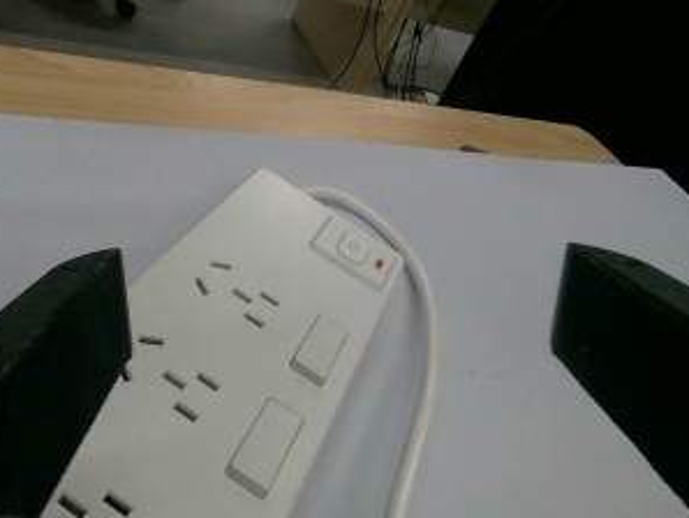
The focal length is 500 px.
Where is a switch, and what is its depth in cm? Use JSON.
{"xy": [253, 465], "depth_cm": 14.9}
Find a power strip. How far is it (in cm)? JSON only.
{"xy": [257, 304], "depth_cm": 19.2}
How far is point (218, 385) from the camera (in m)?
0.164
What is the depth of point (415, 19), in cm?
152.8
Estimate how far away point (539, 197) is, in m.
0.391
